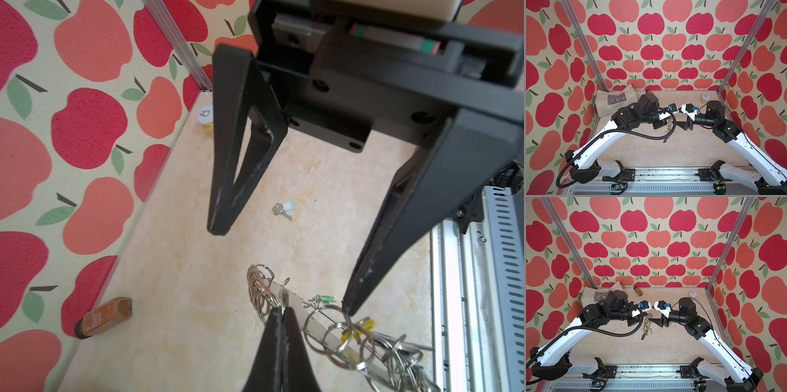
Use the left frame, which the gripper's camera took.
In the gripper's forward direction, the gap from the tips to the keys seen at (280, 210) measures 380 mm.
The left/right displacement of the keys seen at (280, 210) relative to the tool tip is 4 mm right.
